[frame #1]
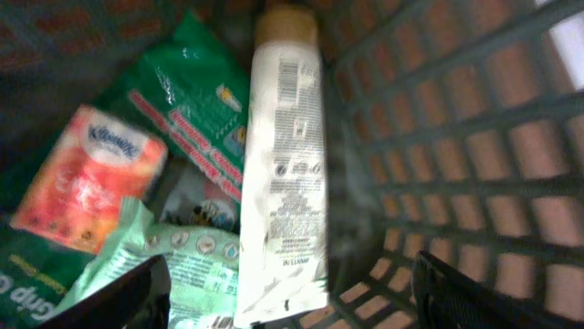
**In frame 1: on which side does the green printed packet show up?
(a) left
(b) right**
a

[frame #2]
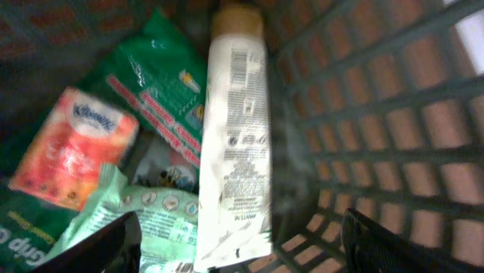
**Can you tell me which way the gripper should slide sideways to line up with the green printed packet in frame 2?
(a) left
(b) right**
a

